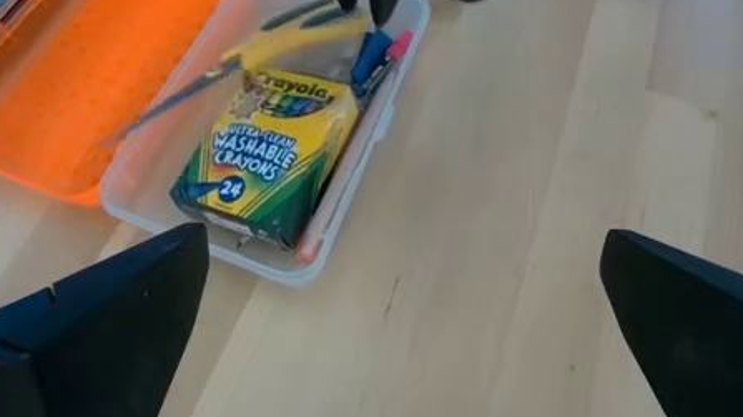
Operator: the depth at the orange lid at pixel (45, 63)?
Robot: about 384 mm
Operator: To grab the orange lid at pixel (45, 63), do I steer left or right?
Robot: left
